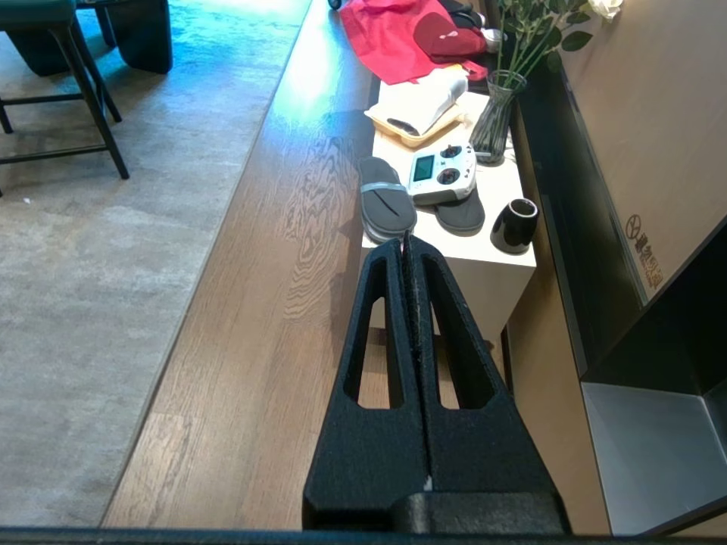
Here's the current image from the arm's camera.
> Estimate the distance between the camera and point (684,434). Give it in inches.
33.6 in
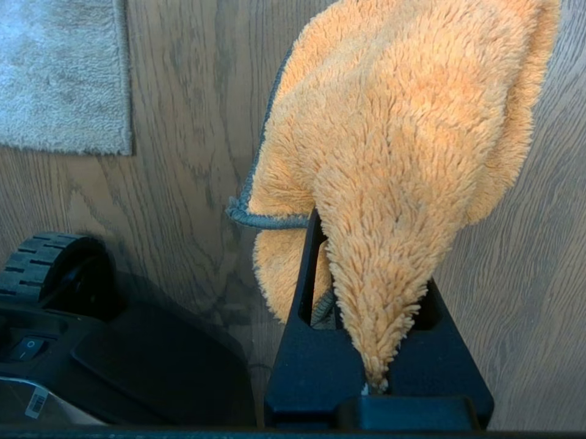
> Estimate the distance between the camera and point (159,289). Give it in inches.
22.2 in
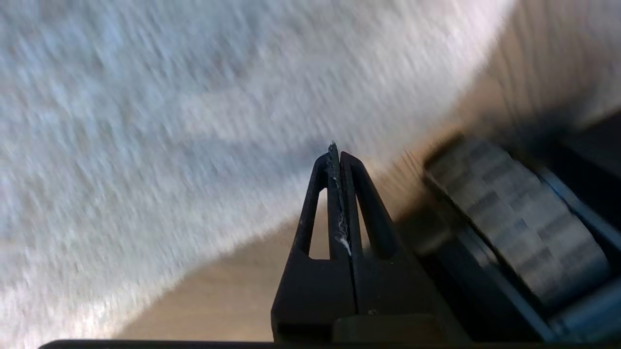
> Estimate the distance between the camera and point (86,238). Give it in inches.
6.3 in
